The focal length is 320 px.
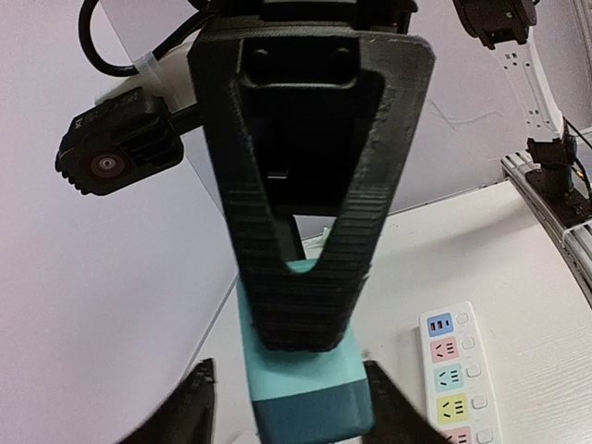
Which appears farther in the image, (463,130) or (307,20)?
(463,130)

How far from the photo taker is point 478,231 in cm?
51.6

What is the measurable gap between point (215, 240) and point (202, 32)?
2.585 feet

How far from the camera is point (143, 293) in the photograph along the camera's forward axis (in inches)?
22.73

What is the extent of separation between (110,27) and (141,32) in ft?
0.356

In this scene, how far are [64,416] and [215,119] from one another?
55.2 cm

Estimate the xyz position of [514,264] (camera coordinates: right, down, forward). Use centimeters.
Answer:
(36.3, 7.5, 40.9)

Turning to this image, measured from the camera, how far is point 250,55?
2.81 inches

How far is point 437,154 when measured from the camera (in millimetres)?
656

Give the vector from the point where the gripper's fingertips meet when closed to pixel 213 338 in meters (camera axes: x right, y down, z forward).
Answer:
(-0.159, 0.209, 0.541)

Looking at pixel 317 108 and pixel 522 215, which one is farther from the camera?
pixel 522 215

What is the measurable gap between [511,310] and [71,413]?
0.687m

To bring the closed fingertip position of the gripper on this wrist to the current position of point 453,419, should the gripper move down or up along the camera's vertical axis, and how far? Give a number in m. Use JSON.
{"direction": "down", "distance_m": 0.162}

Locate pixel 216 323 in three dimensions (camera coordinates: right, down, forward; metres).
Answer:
(-0.160, 0.242, 0.679)

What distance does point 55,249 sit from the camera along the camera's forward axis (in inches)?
17.08

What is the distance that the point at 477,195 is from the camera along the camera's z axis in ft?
1.988

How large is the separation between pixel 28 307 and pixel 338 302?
1.729 ft

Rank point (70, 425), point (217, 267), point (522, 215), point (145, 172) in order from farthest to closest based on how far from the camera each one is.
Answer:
point (217, 267) > point (522, 215) > point (70, 425) > point (145, 172)

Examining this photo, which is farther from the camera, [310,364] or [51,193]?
[51,193]

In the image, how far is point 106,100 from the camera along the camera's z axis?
11.9 cm

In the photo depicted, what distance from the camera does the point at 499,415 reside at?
0.806 ft

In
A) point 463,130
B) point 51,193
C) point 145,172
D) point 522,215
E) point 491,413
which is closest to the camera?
point 145,172

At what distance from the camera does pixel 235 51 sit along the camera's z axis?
68 mm

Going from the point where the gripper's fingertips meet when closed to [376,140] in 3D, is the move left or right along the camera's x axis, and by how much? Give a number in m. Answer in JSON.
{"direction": "right", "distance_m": 0.019}

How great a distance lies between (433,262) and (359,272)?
0.525 meters

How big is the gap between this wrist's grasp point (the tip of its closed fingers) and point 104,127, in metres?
0.119

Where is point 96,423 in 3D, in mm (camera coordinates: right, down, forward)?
(-321, 348, 385)
